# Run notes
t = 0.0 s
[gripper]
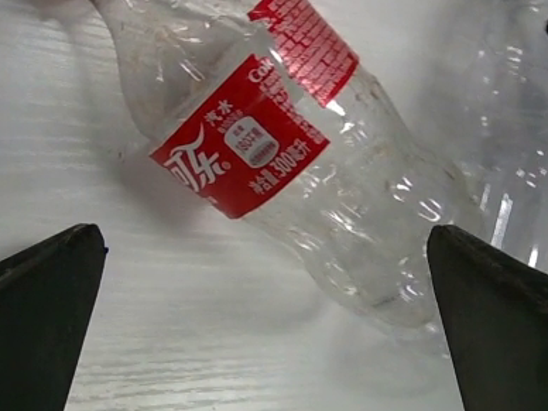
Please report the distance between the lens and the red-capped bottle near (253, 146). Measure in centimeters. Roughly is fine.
14 centimetres

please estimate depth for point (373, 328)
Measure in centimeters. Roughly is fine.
23 centimetres

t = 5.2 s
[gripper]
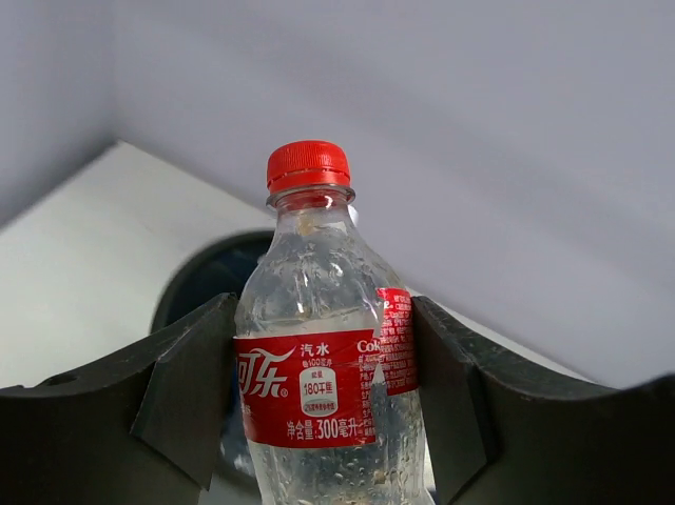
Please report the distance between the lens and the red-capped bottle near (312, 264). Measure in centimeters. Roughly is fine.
13 centimetres

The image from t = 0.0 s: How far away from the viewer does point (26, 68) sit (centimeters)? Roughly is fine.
16 centimetres

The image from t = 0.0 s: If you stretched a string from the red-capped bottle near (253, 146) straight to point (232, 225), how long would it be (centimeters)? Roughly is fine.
6 centimetres

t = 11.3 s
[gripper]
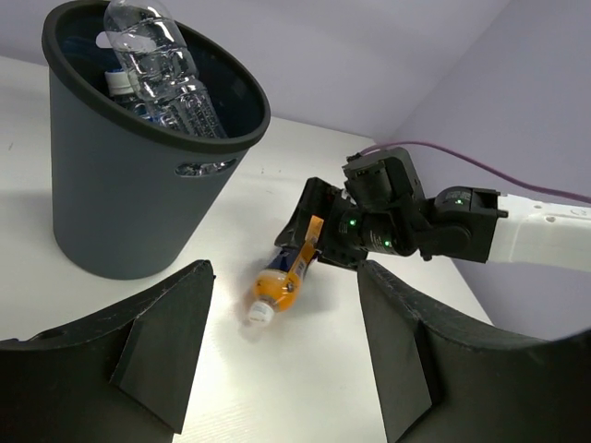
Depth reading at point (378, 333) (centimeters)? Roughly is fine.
12 centimetres

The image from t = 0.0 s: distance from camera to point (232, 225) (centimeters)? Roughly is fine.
19 centimetres

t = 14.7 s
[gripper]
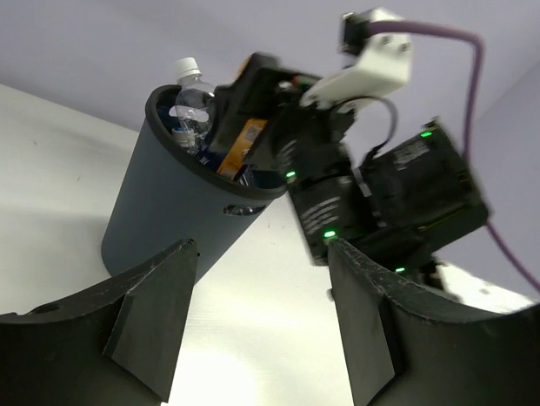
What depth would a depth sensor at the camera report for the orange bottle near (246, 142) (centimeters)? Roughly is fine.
30 centimetres

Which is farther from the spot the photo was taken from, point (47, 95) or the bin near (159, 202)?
point (47, 95)

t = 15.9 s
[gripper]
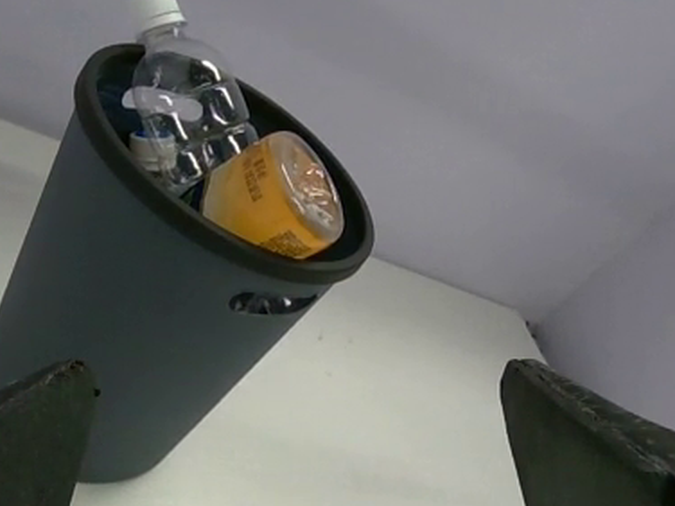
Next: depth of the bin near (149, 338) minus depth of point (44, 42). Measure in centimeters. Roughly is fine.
-32 centimetres

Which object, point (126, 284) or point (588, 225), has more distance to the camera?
point (588, 225)

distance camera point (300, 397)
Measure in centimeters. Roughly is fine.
66 centimetres

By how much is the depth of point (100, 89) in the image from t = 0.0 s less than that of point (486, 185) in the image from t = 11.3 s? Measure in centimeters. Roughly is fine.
70 centimetres

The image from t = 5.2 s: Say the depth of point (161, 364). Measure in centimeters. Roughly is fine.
9 centimetres

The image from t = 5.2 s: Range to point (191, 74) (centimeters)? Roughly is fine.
56 centimetres

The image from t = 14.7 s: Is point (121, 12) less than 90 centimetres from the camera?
yes

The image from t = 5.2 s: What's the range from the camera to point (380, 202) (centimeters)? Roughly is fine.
61 centimetres

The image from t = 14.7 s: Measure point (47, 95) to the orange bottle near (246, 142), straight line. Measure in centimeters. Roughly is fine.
56 centimetres

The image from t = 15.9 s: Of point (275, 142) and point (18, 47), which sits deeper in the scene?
point (18, 47)

